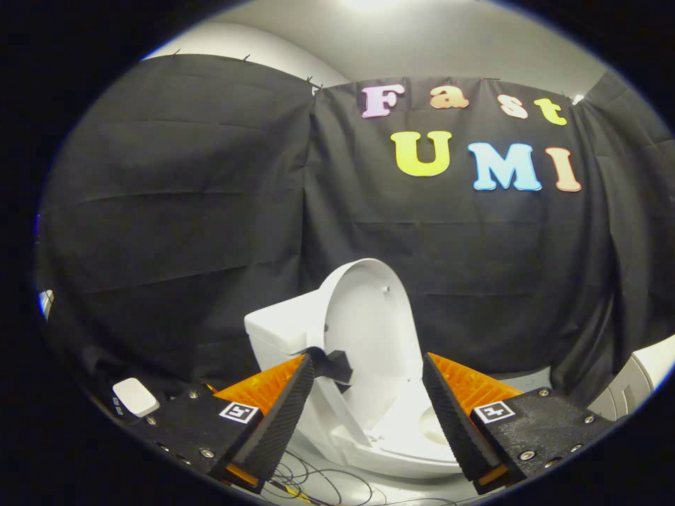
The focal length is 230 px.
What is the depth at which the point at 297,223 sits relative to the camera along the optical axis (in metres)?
1.189

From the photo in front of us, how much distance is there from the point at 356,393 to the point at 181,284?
2.745 ft

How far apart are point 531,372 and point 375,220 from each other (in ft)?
4.007

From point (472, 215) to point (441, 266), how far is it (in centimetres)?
30.9

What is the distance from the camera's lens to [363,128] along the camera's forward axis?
1158mm

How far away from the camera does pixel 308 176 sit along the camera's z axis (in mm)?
1240

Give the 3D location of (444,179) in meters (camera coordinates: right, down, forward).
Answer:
(0.505, -0.419, 0.981)

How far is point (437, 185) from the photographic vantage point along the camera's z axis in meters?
0.996

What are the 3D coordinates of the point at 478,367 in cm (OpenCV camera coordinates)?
(67.0, 65.5, 84.2)

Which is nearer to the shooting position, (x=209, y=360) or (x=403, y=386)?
(x=403, y=386)

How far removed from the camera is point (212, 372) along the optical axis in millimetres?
793

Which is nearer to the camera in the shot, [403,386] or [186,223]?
[403,386]

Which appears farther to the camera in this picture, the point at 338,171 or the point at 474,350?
the point at 338,171

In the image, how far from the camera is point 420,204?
1.028m

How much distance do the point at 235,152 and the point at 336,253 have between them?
79.6cm

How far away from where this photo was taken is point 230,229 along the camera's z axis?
3.170 feet

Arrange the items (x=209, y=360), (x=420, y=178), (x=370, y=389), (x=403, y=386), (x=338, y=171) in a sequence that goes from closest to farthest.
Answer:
(x=370, y=389), (x=403, y=386), (x=209, y=360), (x=420, y=178), (x=338, y=171)

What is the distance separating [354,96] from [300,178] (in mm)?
793

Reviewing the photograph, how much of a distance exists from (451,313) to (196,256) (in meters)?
1.161

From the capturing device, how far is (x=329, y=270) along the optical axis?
1.162m

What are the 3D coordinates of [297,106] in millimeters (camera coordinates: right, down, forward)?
(-315, -1098, 1208)

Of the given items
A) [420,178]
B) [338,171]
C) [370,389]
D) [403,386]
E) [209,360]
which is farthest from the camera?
[338,171]

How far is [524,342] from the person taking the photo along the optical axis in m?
0.744
